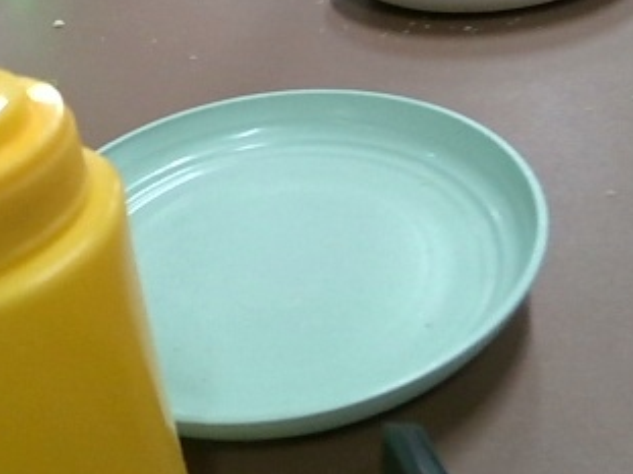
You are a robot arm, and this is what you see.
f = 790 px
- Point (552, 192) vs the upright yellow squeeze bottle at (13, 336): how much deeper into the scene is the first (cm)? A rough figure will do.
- around 24cm
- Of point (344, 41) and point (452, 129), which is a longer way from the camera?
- point (344, 41)
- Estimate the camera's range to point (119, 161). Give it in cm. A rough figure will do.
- around 35cm
